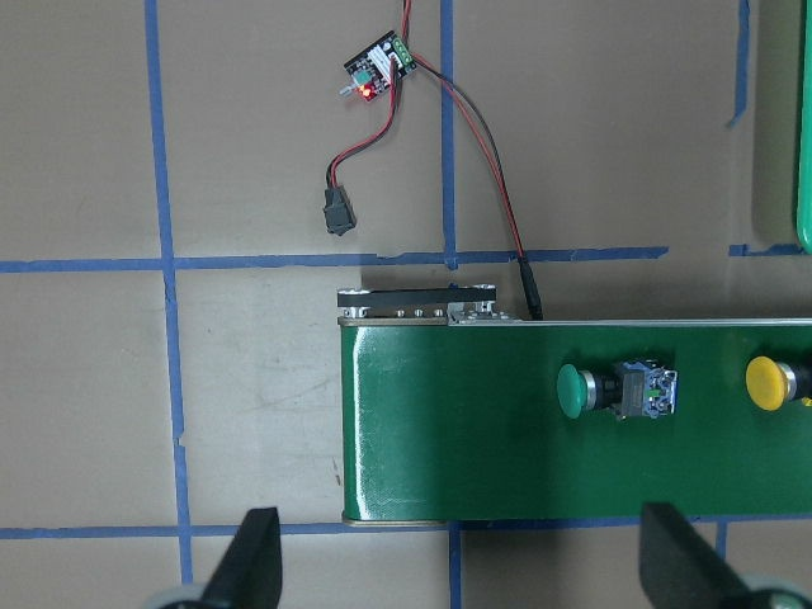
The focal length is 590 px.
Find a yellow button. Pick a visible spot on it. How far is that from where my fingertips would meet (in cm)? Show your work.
Where the fingertips would meet: at (455, 517), depth ≈ 16.0 cm
Yellow button: at (768, 390), depth ≈ 42.4 cm
Forward = object depth − fingertip depth = 42.4 − 16.0 = 26.4 cm
Right of the fingertips ≈ 24.7 cm
Down from the fingertips ≈ 0.3 cm
Total distance = √(forward² + right² + down²) = √(26.4² + 24.7² + 0.3²) = 36.2 cm
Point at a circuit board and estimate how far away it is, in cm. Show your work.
Pixel: (368, 69)
Edge pixels: (354, 85), (405, 48)
Span in the image = √((405 − 354)² + (85 − 48)²) = 63 px
Physical span ≈ 5.1 cm
Distance from the camera = focal length × physical span / span in the image = 590 × 5.1 / 63 = 47.8 cm
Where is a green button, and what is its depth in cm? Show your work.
Pixel: (571, 386)
Edge pixels: (572, 364), (572, 418)
Span in the image = 418 − 364 = 54 px
Physical span ≈ 3.9 cm
Distance from the camera = focal length × physical span / span in the image = 590 × 3.9 / 54 = 42.6 cm
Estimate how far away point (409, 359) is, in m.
0.43
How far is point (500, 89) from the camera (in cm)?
48.5
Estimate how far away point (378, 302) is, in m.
0.44
